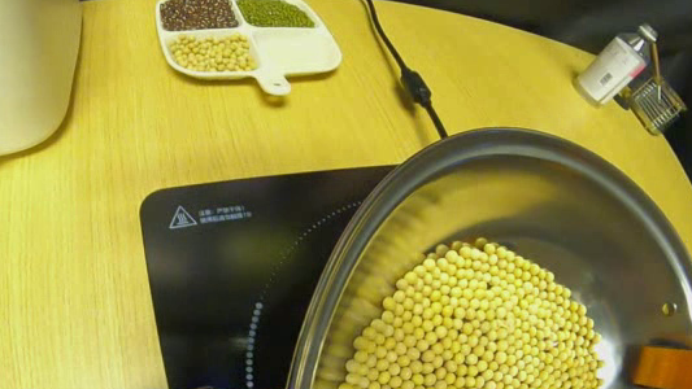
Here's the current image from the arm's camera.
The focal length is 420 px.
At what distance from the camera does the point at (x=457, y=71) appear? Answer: The camera is separated from the point at (x=457, y=71) by 460 millimeters.
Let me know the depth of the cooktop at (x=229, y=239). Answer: From the viewpoint of this photo, the cooktop at (x=229, y=239) is 206 millimeters away.
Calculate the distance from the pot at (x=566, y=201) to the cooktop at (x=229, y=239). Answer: The distance from the pot at (x=566, y=201) to the cooktop at (x=229, y=239) is 199 millimeters.
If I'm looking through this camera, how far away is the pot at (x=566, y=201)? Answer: The depth at the pot at (x=566, y=201) is 229 millimeters.
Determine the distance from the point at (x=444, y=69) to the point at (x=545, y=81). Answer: Straight-line distance, the point at (x=444, y=69) to the point at (x=545, y=81): 215 millimeters.
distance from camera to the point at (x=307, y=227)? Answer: The point at (x=307, y=227) has a depth from the camera of 224 millimeters.
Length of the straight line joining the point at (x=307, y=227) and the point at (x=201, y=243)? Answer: The point at (x=201, y=243) lies at a distance from the point at (x=307, y=227) of about 58 millimeters.
